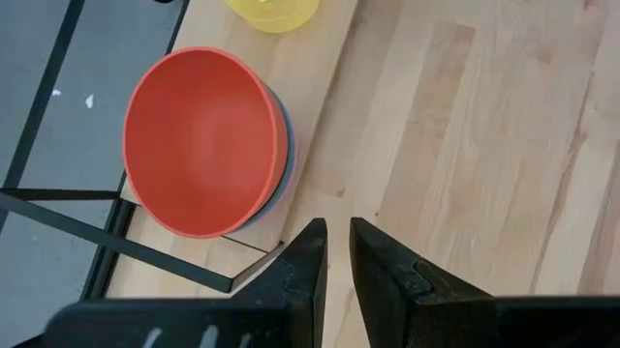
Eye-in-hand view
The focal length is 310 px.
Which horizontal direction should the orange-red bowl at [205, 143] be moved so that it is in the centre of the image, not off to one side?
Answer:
right
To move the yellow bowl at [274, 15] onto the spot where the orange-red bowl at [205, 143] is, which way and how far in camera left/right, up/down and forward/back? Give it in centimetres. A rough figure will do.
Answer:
7 to the left, 15 down, 3 back
